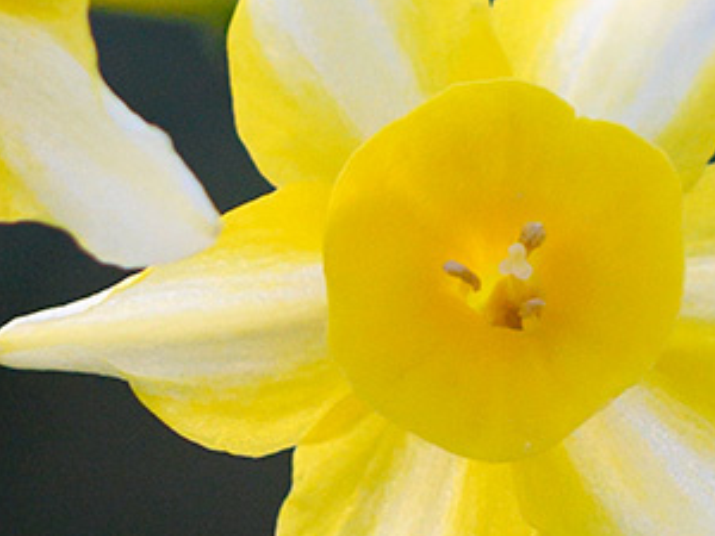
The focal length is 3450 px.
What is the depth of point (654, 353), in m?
0.13
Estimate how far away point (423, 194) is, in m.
0.13
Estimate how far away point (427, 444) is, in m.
0.13
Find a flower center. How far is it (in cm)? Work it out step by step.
Location: (501, 265)
Edges: (389, 415), (608, 125)
Apparent size = sqrt((608 - 389)^2 + (415 - 125)^2) = 363 px
Actual size: about 1.4 cm
Distance = focal length * actual size / apparent size = 3450 * 1.4 / 363 = 13.3 cm
